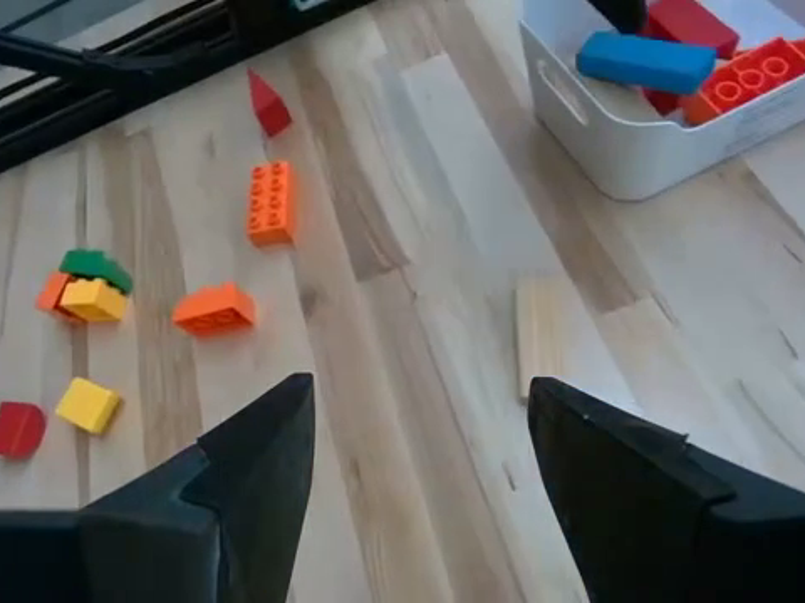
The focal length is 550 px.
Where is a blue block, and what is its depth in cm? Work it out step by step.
Pixel: (626, 59)
Endpoints: (579, 52), (710, 73)
Apparent size = √((710 − 579)² + (73 − 52)²) = 133 px
Physical size ≈ 7.7 cm
Distance from the camera = focal length × physical size ÷ apparent size = 550 × 7.7 ÷ 133 = 31.8 cm
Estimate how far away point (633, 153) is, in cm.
31.5
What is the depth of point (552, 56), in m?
0.33
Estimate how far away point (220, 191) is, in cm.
46.8
